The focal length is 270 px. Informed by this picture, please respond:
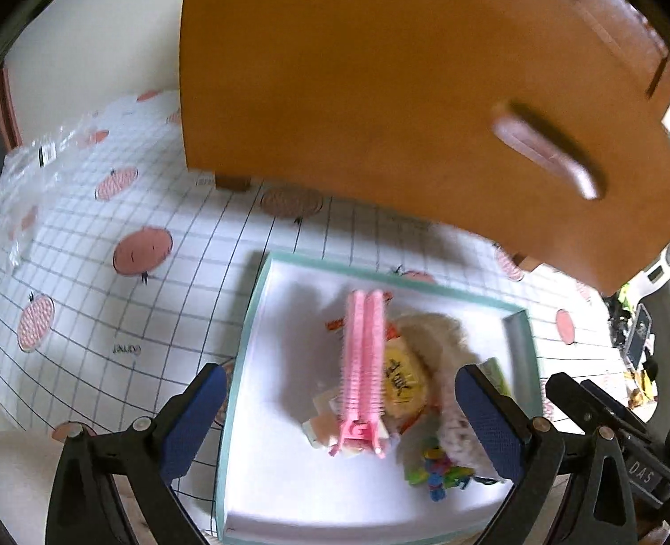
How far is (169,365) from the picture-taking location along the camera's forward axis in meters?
0.173

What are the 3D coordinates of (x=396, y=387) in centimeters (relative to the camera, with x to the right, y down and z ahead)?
(4.2, 7.9, 17.3)

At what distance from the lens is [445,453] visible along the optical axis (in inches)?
6.29

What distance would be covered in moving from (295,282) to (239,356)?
0.084m

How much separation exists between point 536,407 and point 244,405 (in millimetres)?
281

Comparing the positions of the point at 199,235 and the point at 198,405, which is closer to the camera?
the point at 198,405

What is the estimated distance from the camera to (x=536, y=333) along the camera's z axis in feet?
0.896

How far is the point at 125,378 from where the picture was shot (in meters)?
0.155

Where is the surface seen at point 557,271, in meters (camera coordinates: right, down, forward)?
(0.396, -0.008, 0.369)

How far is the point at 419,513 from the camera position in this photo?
0.142m

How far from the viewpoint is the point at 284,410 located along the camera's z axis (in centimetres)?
17.4

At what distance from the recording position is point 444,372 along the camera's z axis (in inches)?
7.35

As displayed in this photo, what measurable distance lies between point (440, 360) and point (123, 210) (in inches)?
14.16

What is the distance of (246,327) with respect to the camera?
0.183 metres

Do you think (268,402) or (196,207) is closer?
(268,402)

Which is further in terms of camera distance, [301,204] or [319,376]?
[301,204]

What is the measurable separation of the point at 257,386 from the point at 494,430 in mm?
159
